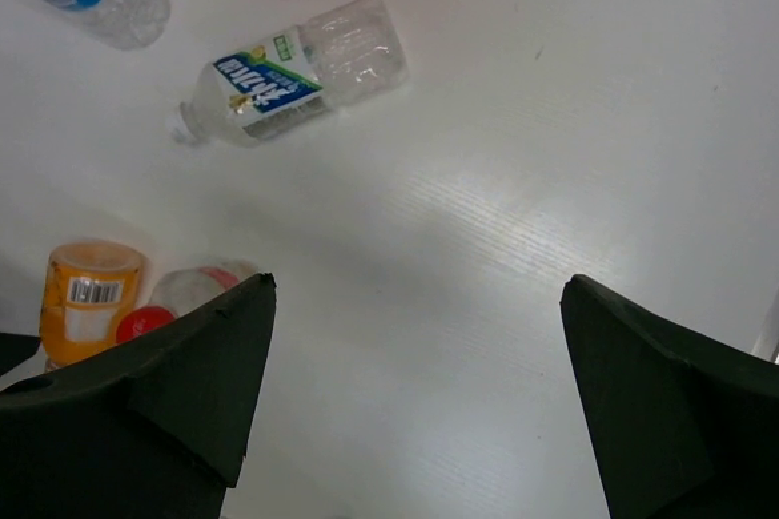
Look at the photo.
Taking horizontal pixel position as a number rising toward the right, does the white-capped bottle at (316,68) score higher than the orange bottle at (93,276)?
yes

Viewed from the camera, which direction does the orange bottle at (93,276) move if it trades places with the white-capped bottle at (316,68): left or right?
right

